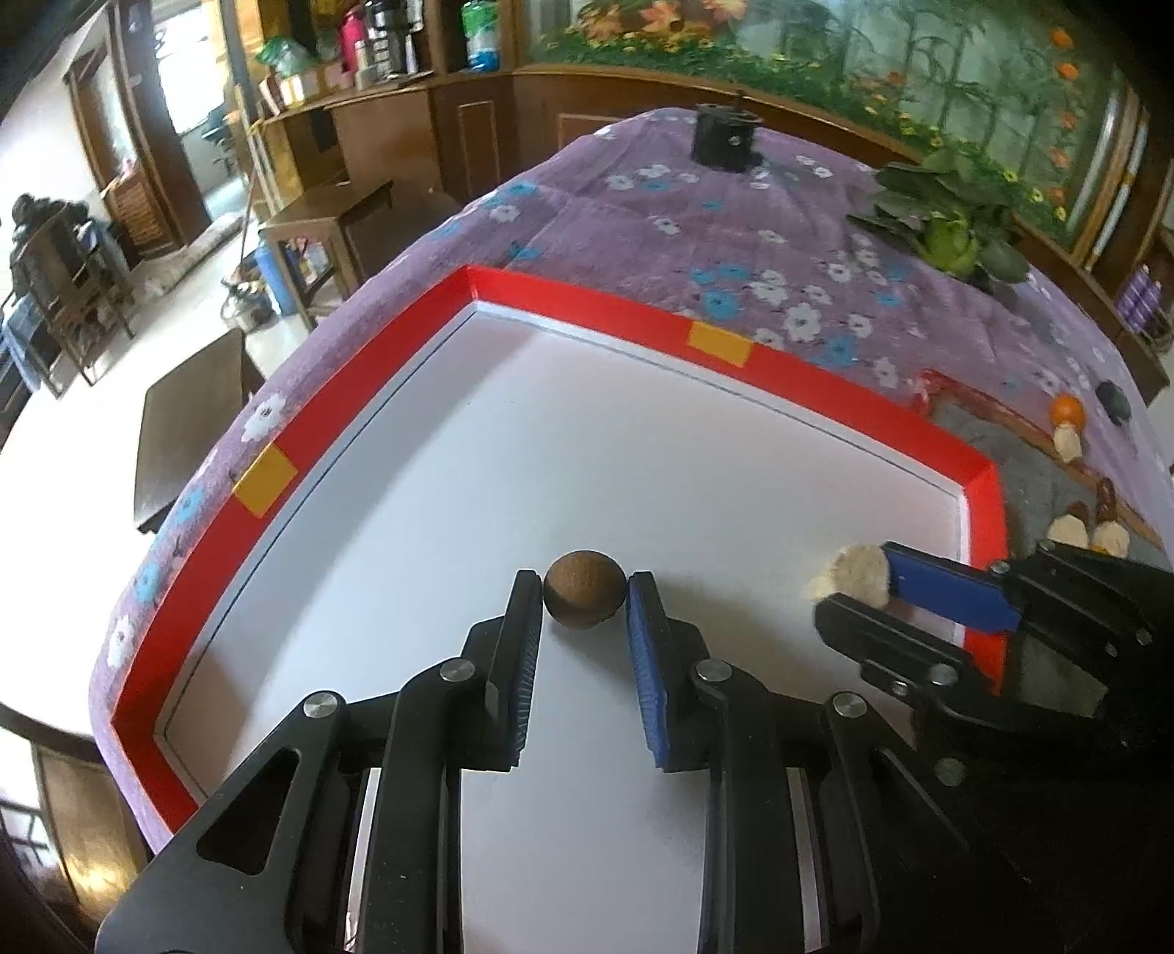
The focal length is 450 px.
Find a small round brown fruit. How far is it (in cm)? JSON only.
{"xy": [584, 599], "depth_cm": 11.0}
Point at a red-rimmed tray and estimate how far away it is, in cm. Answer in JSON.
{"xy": [661, 346], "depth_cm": 18.2}
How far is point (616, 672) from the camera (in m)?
0.12
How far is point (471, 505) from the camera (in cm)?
15.2
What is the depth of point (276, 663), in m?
0.12
